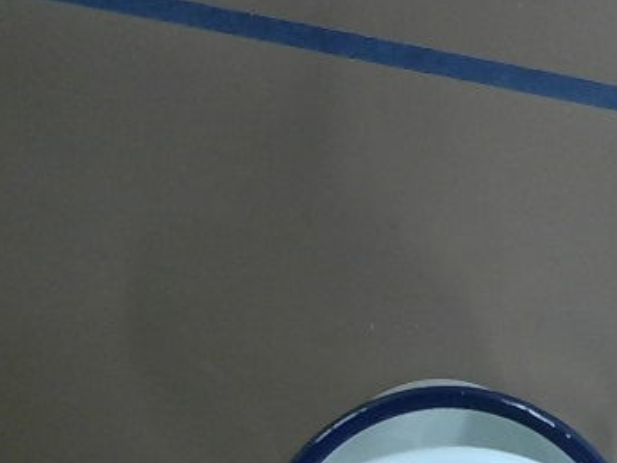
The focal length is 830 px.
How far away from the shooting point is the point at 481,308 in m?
0.321

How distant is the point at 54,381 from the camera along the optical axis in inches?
13.41

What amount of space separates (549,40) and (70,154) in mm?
195

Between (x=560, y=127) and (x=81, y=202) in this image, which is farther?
(x=81, y=202)

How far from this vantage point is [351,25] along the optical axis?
338mm

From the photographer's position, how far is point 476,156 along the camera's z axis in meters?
0.326

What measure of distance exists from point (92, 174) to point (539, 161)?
0.177 meters

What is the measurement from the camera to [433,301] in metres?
0.324

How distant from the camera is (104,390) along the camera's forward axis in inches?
13.30

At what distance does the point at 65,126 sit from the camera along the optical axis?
349 mm

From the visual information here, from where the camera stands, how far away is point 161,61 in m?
0.346

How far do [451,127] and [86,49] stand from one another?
14.9cm

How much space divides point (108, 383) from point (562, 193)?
195 millimetres

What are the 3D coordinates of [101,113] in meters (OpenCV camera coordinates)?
(-0.082, -0.046, 0.348)

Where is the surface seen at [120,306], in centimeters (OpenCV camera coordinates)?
(-7.4, 3.0, 34.0)

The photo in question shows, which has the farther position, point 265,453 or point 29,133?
point 29,133

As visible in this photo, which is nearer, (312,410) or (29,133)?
(312,410)

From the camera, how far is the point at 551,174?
1.056ft

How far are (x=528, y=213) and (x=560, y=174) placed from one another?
0.020 meters

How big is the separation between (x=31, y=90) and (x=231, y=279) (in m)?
0.110

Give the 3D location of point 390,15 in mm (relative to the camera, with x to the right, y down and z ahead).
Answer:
(33, -86, 336)
